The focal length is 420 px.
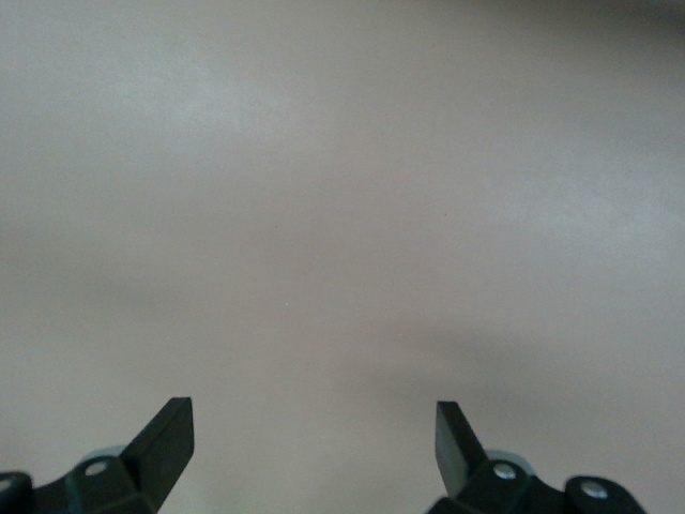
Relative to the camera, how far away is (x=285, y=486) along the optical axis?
59.2cm

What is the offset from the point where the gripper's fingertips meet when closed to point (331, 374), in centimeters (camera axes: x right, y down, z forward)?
(-0.8, 9.8, 40.3)

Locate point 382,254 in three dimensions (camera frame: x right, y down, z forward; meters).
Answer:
(0.049, -0.006, 0.544)

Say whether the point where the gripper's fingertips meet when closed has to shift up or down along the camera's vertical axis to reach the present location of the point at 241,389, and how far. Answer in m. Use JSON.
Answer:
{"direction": "down", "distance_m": 0.120}

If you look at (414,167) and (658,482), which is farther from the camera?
(658,482)

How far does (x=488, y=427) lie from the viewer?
57.9 centimetres

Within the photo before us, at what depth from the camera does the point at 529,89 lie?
0.515 metres

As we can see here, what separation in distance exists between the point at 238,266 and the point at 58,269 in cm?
24.0

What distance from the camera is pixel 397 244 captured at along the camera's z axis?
21.35 inches

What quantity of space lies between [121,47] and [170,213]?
21.0 centimetres

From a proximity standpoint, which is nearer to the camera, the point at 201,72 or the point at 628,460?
the point at 201,72

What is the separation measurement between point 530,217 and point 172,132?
18.57 inches

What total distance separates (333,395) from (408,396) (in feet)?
0.340

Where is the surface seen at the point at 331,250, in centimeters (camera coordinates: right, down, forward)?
(-1.8, -1.1, 54.3)

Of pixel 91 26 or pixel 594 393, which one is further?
pixel 594 393

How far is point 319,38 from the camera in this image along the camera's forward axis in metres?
0.505

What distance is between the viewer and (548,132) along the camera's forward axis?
52.2 cm

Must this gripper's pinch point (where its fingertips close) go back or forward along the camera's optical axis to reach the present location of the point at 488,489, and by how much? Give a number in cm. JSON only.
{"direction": "back", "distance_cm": 6.6}

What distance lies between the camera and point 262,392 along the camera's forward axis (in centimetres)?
57.1

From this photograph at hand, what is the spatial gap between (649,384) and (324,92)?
593 millimetres

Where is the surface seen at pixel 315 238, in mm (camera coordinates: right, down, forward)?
(-39, -27, 541)

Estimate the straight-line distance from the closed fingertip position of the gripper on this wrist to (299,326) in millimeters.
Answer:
398

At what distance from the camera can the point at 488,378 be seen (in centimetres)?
56.9

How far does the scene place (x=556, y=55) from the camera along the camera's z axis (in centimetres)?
50.9

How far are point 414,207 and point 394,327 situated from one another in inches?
6.37
